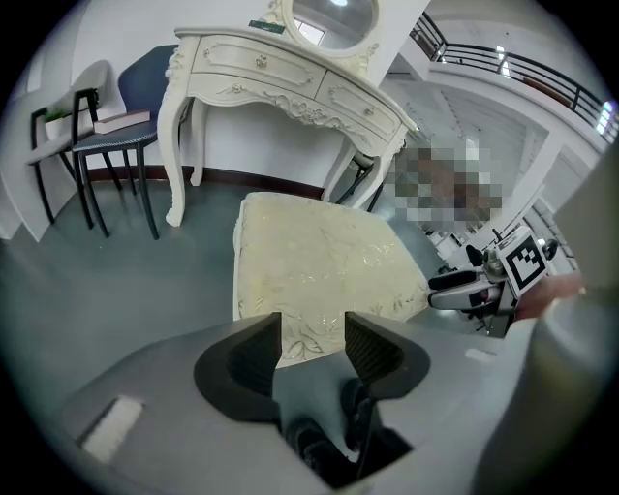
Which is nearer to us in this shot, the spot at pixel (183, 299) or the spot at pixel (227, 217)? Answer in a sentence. Of the two, the spot at pixel (183, 299) and the spot at pixel (227, 217), the one nearest the camera is the spot at pixel (183, 299).
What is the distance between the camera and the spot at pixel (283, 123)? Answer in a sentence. The camera sees the spot at pixel (283, 123) at a depth of 693 mm.
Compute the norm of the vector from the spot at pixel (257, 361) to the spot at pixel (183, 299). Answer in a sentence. The distance of the spot at pixel (257, 361) from the spot at pixel (183, 299) is about 537 mm.
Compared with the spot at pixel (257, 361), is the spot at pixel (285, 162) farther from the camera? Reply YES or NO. YES
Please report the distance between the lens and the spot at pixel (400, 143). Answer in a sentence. The depth of the spot at pixel (400, 143) is 553 mm.
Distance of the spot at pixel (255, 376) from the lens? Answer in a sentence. The camera depth at the spot at pixel (255, 376) is 61 mm.
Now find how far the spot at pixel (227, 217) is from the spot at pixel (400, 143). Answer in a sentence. The segment joining the spot at pixel (400, 143) and the spot at pixel (227, 217) has a length of 951 mm.
